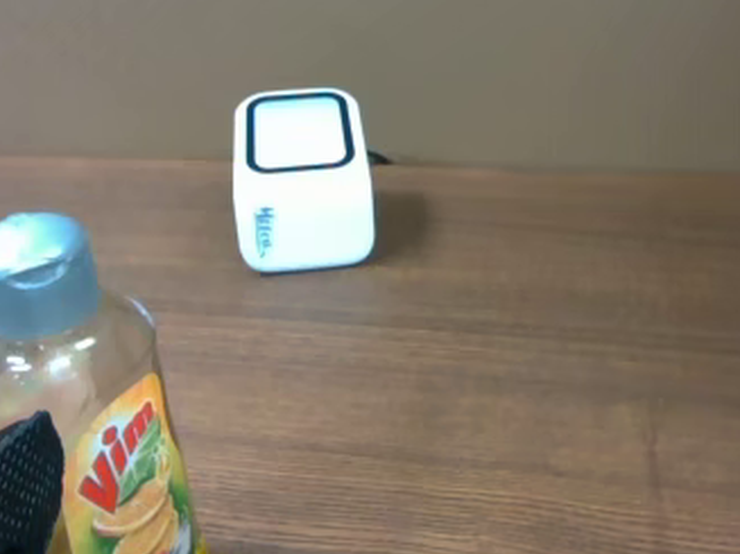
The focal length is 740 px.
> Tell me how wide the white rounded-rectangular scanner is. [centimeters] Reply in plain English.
My estimate is 8.8 cm.
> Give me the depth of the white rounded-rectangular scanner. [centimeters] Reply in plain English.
Somewhere near 49.9 cm.
